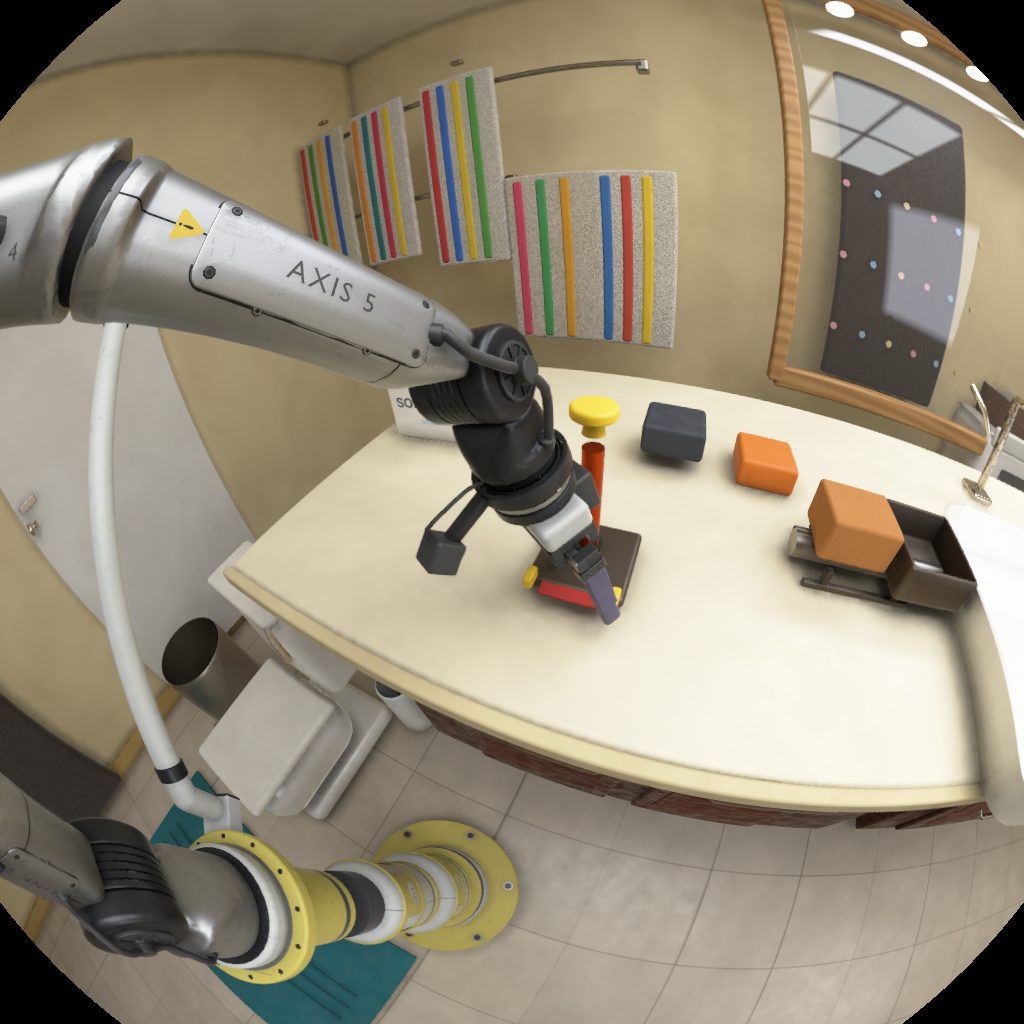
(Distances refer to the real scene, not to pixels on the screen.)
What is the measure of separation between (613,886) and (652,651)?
95.5 centimetres

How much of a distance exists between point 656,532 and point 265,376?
1.69 m

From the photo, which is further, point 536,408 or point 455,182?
point 455,182

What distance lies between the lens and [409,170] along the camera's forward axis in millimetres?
1019

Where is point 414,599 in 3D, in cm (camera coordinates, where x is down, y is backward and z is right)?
(10.0, -42.8, -11.2)

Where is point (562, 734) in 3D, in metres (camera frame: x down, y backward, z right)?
(0.194, -0.298, 0.044)

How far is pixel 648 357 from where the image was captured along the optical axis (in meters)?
1.55

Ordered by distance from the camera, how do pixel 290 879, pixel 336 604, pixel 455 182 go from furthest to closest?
pixel 455 182 > pixel 336 604 > pixel 290 879

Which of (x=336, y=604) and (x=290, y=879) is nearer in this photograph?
(x=290, y=879)

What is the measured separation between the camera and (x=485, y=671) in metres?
0.35

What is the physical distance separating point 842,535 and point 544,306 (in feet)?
3.89

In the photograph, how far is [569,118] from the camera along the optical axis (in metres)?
0.97

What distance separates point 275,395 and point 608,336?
1427 millimetres

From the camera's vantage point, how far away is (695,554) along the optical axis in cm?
44.0

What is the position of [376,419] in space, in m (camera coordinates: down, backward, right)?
(-0.545, -2.147, -0.798)

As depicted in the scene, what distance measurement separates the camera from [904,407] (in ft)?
2.84

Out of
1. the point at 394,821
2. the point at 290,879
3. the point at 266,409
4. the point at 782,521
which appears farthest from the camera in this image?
the point at 266,409

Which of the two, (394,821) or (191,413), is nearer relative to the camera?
(394,821)

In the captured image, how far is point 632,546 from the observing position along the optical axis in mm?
431

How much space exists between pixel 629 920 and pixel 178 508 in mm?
2008

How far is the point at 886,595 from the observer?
33.4 cm

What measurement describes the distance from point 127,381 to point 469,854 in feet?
5.97

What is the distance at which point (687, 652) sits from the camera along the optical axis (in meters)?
0.34
